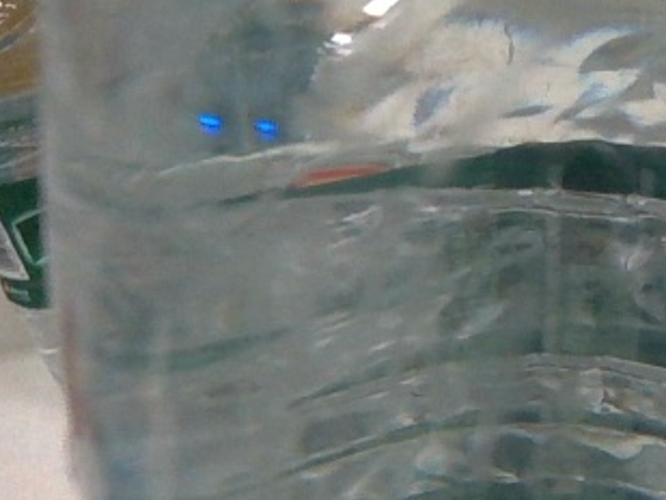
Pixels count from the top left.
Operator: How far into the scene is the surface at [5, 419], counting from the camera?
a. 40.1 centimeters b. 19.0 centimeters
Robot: a
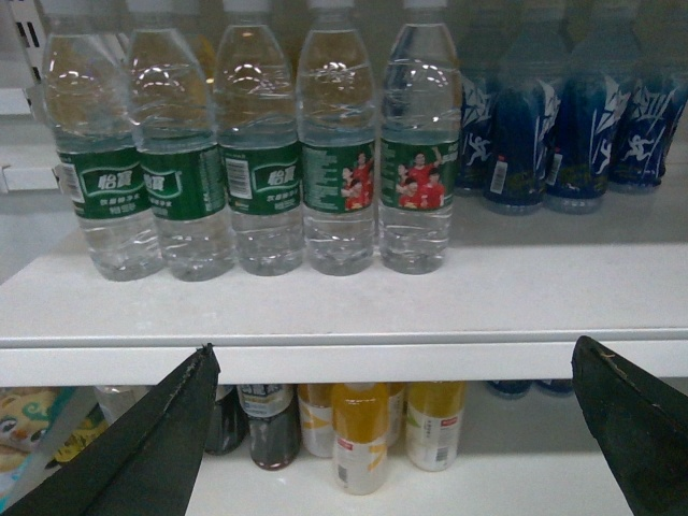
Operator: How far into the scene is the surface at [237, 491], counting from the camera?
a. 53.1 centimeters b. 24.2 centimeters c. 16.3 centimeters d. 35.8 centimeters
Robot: a
